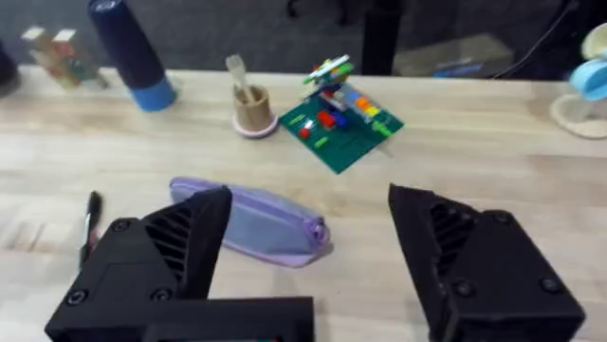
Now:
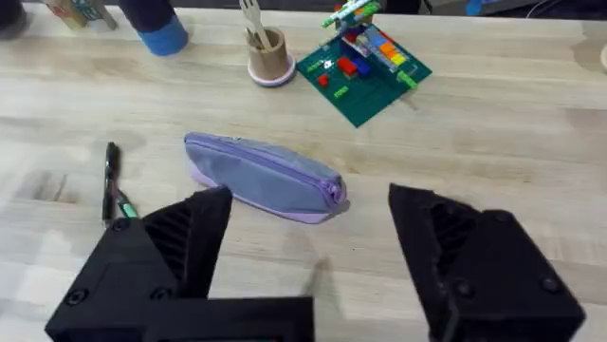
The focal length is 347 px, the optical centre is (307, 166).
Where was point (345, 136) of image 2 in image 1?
[327, 182]
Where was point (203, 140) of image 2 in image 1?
[189, 182]
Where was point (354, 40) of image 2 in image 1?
[332, 95]
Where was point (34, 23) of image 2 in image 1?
[27, 84]
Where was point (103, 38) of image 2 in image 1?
[94, 96]
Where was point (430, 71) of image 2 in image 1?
[403, 123]
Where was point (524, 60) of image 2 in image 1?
[486, 113]
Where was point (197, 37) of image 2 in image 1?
[185, 95]
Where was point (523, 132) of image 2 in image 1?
[491, 176]
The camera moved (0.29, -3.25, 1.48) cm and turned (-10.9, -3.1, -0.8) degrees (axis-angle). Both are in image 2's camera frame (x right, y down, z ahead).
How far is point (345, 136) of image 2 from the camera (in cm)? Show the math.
In image 1: (327, 182)
Lens distortion: small
Without the rotation = (327, 182) rotated by (10.9, 3.1, 0.8) degrees = (346, 116)
Shift in y = 116 - 136 = -20 px
Pixels from centre = 116 - 166 = -50 px
Depth = (focal length × move down - pixels from centre × move ahead) / shift = (347 × (-3.25) - (-50) × 1.48) / (-20) = (-1127.75 - (-74)) / (-20) = -1053.75 / (-20) = 52.7 cm
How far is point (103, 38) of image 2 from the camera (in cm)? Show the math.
In image 1: (94, 96)
Lens distortion: small
Without the rotation = (94, 96) rotated by (10.9, 3.1, 0.8) degrees = (109, 24)
Shift in y = 24 - 38 = -14 px
Pixels from centre = 24 - 166 = -142 px
Depth = (focal length × move down - pixels from centre × move ahead) / shift = (347 × (-3.25) - (-142) × 1.48) / (-14) = (-1127.75 - (-210.16)) / (-14) = -917.59 / (-14) = 65.5 cm
